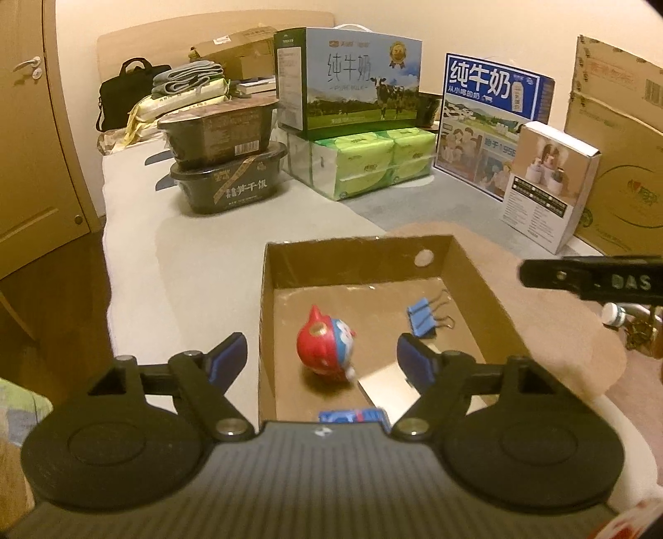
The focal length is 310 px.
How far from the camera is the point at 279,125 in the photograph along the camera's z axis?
0.554 metres

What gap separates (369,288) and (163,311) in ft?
0.802

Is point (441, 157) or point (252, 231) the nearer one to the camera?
point (252, 231)

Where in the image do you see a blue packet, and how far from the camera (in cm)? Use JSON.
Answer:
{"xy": [352, 416], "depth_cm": 20.3}

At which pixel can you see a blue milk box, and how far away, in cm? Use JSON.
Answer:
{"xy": [492, 120], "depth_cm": 49.6}

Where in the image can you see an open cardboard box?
[265,314]

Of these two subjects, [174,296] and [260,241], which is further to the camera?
[260,241]

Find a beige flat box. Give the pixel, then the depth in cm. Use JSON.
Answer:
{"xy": [394, 390], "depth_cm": 24.3}

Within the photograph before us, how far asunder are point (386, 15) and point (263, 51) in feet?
2.377

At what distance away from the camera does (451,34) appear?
3.288ft

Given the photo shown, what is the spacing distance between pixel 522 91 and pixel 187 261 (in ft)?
2.073

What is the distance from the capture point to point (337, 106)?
1.608 feet

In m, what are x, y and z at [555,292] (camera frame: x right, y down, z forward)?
(0.328, 0.043, 0.346)

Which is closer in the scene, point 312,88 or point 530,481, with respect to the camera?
point 530,481

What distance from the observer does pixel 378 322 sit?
31.5cm

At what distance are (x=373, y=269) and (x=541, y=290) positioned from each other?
24.8cm

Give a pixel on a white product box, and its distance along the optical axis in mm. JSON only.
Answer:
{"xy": [546, 186], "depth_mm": 391}

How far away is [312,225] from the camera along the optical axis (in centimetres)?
46.9

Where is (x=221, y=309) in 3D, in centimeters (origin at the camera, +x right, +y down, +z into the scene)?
(-11.4, 5.2, 33.1)

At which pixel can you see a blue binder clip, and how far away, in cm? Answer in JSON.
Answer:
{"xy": [424, 317], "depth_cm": 30.2}

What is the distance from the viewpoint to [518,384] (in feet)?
0.229

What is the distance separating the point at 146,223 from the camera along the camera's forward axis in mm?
479

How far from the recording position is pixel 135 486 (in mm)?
36
